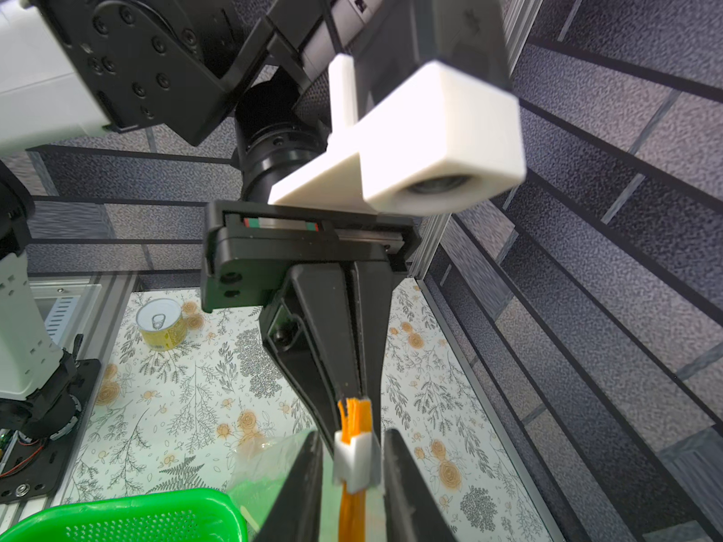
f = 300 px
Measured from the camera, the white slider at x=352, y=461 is four inches away.
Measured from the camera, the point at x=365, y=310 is five inches away.
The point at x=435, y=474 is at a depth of twenty-one inches.
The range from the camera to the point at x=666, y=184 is sixteen inches.
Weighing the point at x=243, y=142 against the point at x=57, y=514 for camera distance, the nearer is the point at x=243, y=142.
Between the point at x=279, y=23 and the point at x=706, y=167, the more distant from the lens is the point at x=706, y=167.
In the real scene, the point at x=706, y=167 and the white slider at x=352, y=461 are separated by twenty inches, point to point.
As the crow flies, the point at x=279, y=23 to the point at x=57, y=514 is nineteen inches.
